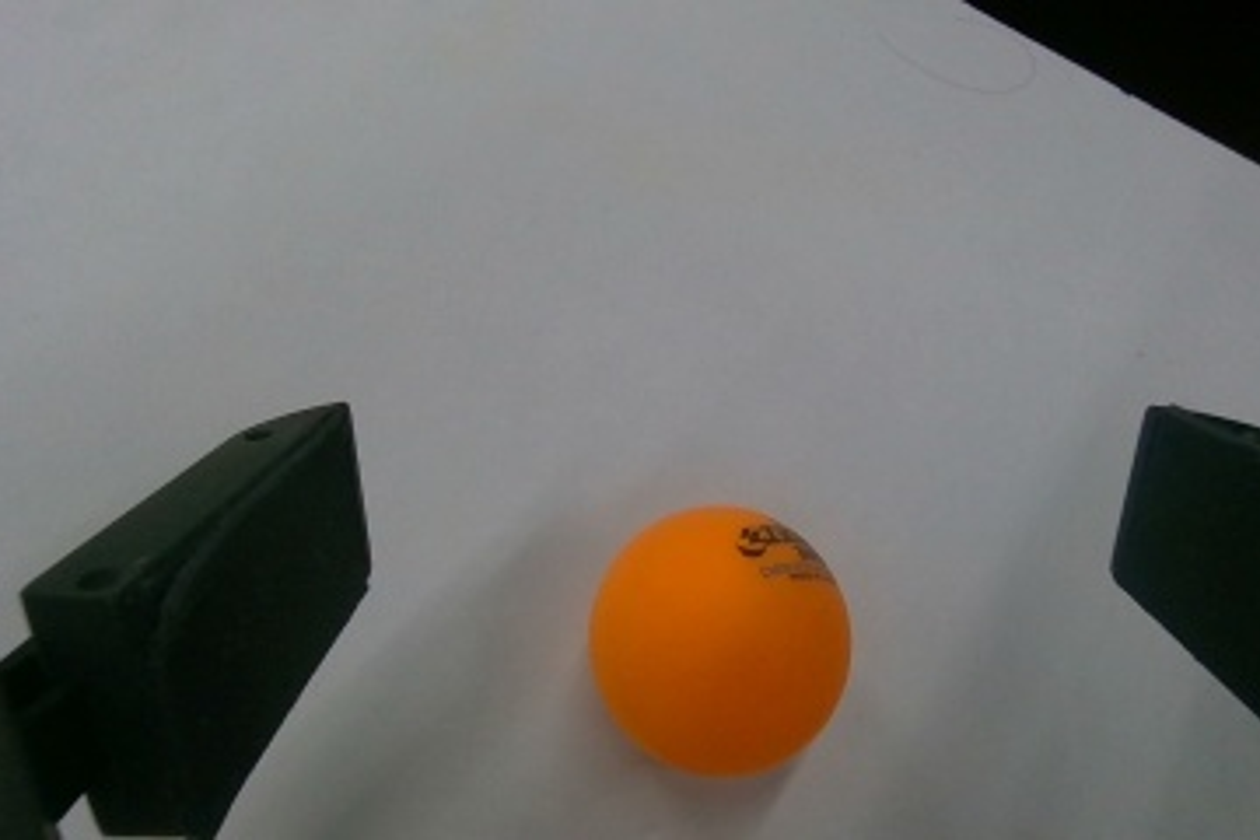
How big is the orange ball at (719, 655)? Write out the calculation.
Real size ≈ 3.9 cm
Edge pixels: (719, 505), (719, 775)
Size in pixels = 775 - 505 = 270 px
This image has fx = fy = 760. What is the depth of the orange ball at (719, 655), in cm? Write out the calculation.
Depth = focal length × real size / size in pixels = 760 × 3.9 / 270 = 11.0 cm
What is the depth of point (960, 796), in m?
0.13
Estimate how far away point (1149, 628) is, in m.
0.15
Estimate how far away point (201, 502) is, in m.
0.07
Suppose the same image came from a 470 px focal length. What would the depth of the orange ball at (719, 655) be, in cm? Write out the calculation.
Depth = focal length × real size / size in pixels = 470 × 3.9 / 270 = 6.8 cm
